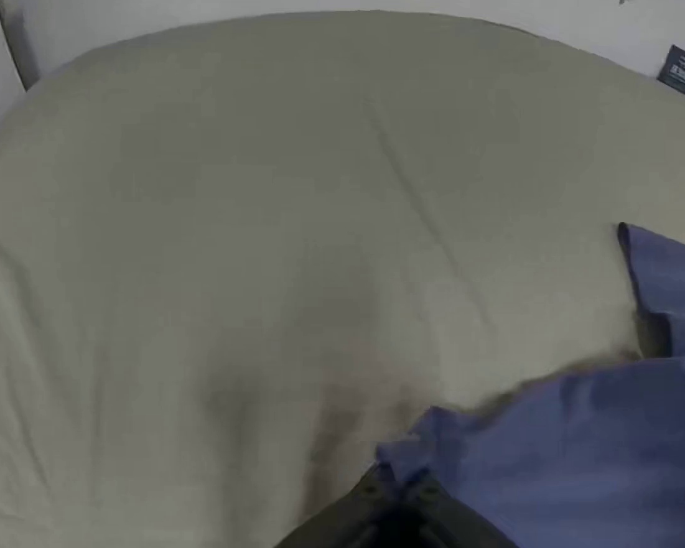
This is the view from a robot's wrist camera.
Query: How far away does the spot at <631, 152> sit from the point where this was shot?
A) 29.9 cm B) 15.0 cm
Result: A)
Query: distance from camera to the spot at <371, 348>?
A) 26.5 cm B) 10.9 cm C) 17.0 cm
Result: C)
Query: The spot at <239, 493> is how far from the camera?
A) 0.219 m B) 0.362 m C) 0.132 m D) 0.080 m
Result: C)
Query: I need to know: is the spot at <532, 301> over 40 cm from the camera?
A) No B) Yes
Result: A)
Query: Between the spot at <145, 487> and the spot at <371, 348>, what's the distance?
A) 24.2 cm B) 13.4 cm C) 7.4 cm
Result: B)
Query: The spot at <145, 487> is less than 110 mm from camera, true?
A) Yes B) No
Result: B)
